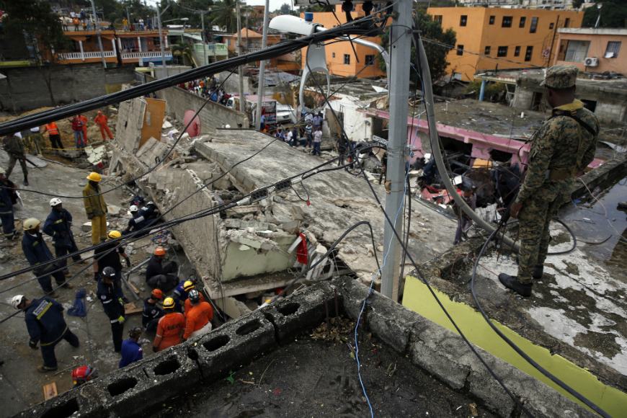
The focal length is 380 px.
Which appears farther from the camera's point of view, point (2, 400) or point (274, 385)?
point (2, 400)

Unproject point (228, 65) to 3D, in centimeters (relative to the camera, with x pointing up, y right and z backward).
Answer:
(89, -53, -239)

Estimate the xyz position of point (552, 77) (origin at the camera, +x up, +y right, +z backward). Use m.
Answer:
(1.04, 1.88, -3.02)

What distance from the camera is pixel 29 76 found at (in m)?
24.8

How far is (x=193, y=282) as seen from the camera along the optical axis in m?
6.05

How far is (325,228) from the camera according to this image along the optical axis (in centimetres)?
674

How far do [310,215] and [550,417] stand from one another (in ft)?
17.4

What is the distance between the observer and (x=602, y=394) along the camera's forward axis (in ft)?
8.75

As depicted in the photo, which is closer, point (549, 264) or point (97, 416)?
point (97, 416)

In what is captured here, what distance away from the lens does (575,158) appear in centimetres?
315

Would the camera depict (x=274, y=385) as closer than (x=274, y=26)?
Yes

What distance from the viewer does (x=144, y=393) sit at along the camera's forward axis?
2270mm

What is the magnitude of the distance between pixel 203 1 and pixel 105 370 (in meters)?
61.0

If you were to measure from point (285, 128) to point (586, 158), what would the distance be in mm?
15001

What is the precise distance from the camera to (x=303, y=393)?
8.13 ft

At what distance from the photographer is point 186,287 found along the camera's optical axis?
5785 millimetres

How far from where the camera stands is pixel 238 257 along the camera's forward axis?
243 inches

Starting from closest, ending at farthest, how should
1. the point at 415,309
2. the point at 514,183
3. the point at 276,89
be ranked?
the point at 415,309 < the point at 514,183 < the point at 276,89

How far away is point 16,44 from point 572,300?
34607mm

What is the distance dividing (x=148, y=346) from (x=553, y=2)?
64792 mm

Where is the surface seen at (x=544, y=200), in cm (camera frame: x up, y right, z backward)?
(7, 200, -332)

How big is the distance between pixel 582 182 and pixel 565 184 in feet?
11.4

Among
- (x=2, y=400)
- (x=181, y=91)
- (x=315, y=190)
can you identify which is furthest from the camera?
(x=181, y=91)
